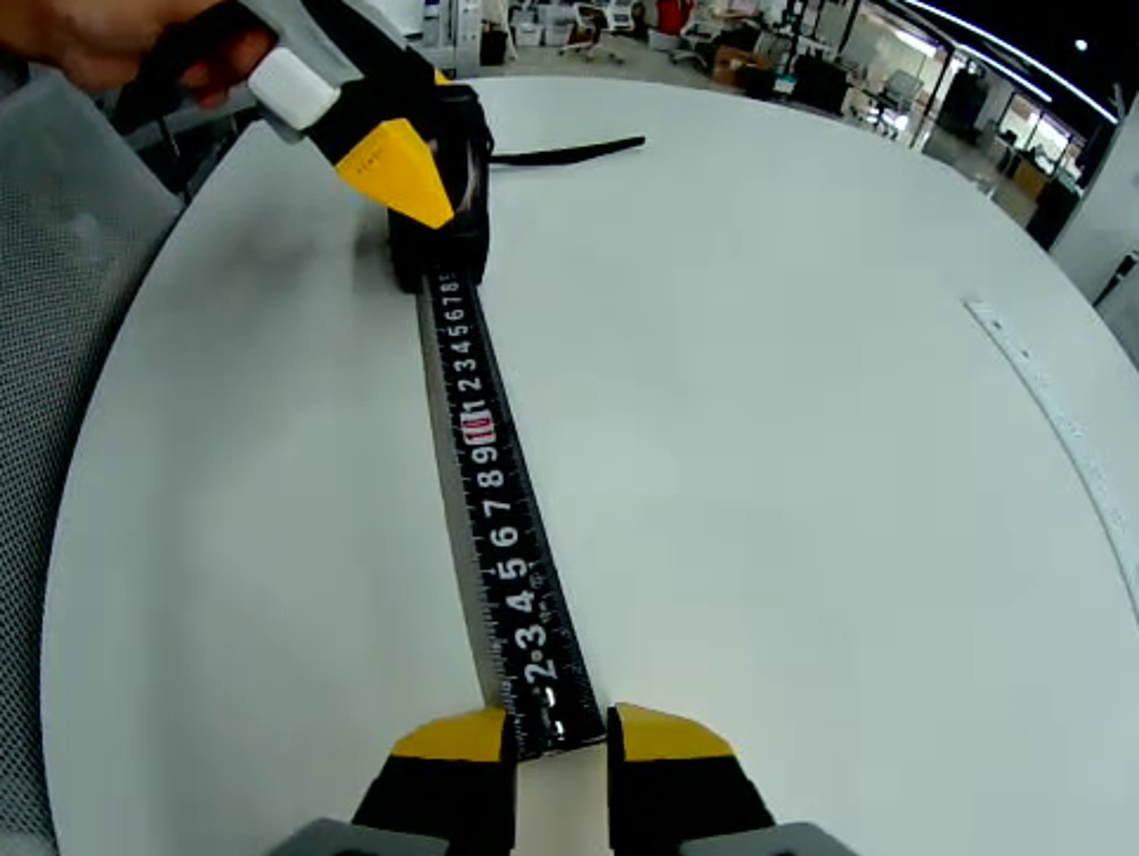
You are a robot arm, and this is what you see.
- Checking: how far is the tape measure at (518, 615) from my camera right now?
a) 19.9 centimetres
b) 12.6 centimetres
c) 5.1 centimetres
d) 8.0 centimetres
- b) 12.6 centimetres
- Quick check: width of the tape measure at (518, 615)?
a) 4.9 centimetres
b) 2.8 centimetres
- b) 2.8 centimetres
